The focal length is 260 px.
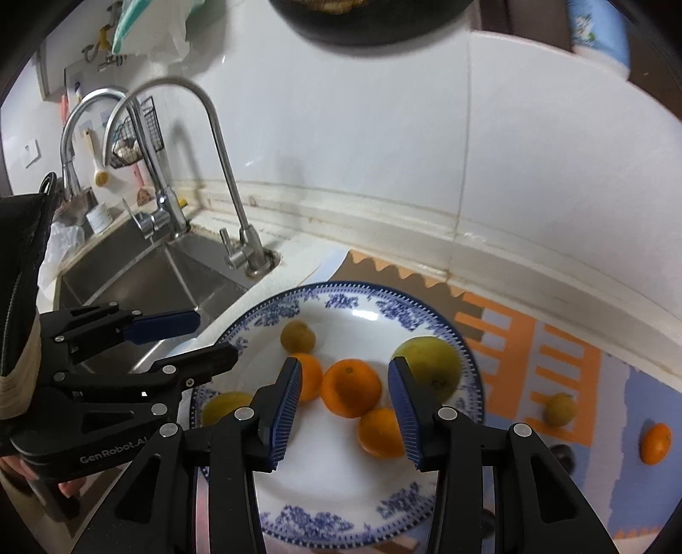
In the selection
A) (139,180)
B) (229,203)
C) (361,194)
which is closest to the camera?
(361,194)

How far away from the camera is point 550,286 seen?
198 mm

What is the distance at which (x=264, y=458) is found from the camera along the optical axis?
0.198ft

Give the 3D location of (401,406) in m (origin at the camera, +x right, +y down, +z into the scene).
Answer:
(0.021, 0.041, 0.088)

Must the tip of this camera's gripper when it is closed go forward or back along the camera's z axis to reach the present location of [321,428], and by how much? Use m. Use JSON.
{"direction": "forward", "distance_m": 0.034}

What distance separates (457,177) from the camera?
8.31 inches

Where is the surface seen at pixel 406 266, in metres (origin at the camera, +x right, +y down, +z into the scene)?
(0.065, -0.028, 0.271)

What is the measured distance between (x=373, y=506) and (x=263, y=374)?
13.0cm

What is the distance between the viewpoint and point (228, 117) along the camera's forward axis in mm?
308

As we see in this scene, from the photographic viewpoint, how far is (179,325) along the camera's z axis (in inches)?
5.97

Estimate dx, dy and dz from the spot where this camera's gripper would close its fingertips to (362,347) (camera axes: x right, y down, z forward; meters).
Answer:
(0.013, 0.007, 0.078)

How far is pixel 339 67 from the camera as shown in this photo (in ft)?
0.618

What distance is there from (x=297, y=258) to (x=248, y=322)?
0.116 m

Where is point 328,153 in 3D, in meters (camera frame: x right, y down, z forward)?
(-0.019, -0.161, 0.272)

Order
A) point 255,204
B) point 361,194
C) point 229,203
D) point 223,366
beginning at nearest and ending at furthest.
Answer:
point 223,366
point 361,194
point 255,204
point 229,203

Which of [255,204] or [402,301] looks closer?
[402,301]

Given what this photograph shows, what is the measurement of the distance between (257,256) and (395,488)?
0.942ft

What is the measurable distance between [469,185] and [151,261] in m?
0.541

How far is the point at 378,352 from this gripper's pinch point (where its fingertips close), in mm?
78

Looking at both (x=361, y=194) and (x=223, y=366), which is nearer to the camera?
(x=223, y=366)

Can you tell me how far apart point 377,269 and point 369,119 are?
0.511 ft

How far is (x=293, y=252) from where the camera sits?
327 mm

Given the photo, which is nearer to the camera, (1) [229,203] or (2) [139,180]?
(1) [229,203]

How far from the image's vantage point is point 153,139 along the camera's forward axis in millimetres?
432

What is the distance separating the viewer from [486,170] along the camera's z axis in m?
0.189

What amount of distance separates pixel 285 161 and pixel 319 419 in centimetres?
30.8

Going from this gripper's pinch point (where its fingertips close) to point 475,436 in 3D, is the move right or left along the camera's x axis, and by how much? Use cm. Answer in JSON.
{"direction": "right", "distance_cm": 3.6}
